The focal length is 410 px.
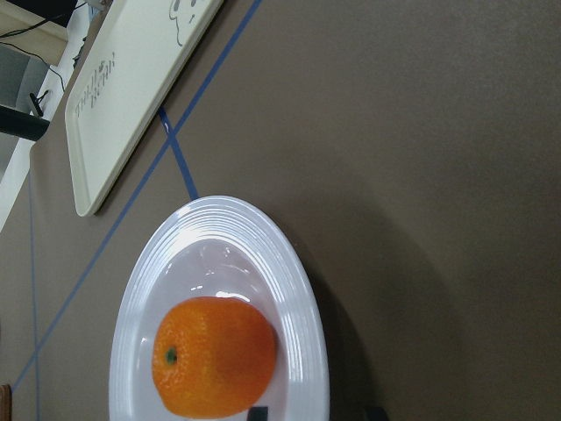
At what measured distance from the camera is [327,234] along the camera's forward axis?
24.1 centimetres

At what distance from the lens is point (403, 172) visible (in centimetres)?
21.3

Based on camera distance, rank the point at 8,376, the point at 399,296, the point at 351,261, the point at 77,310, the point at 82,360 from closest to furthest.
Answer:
1. the point at 399,296
2. the point at 351,261
3. the point at 82,360
4. the point at 77,310
5. the point at 8,376

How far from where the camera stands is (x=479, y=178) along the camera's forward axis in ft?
0.608

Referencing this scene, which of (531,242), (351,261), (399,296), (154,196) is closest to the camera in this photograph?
(531,242)

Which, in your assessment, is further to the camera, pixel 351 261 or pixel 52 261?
pixel 52 261

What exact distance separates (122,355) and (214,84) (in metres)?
0.238

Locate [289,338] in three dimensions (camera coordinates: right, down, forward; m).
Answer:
(0.004, 0.064, 0.200)

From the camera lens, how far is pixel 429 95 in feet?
0.693

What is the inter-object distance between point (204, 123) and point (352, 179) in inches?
7.00

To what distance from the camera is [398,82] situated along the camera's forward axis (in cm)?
22.6

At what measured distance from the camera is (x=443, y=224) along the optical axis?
19.3 cm

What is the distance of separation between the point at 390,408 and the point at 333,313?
5.5cm

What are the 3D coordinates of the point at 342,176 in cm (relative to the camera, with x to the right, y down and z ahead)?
(3.6, -1.9, 24.1)

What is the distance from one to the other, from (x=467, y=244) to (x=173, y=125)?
307 millimetres

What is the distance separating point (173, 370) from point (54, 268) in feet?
1.457

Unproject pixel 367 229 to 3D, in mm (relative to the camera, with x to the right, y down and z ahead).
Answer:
(47, 11, 222)

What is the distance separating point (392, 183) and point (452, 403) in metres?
0.107

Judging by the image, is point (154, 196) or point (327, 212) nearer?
point (327, 212)

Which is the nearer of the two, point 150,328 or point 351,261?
point 351,261

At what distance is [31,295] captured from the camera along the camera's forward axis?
2.055 ft

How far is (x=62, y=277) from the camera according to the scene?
1.788 feet

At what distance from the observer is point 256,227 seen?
0.760 feet
